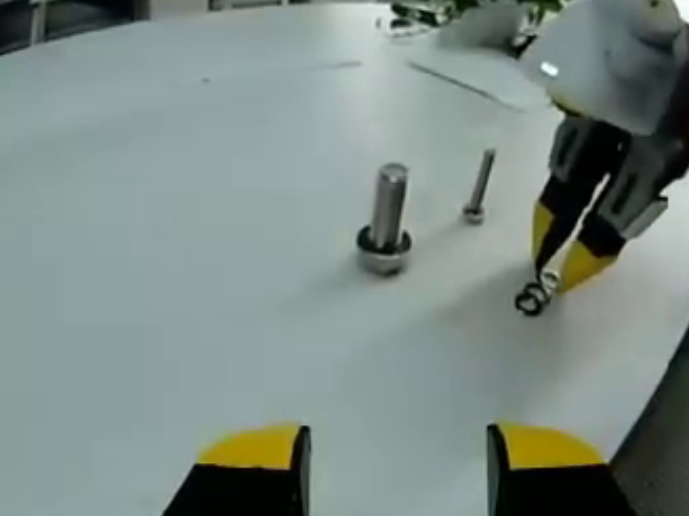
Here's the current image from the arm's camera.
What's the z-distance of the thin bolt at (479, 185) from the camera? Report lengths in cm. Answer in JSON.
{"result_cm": 32.1}
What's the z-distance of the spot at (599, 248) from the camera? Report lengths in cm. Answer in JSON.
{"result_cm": 23.3}
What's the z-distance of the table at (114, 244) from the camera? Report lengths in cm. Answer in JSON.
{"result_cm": 28.5}
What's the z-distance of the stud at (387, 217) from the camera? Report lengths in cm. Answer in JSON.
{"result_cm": 26.2}
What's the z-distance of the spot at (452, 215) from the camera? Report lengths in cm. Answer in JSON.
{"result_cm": 34.2}
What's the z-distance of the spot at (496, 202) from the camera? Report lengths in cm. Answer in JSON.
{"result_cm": 36.3}
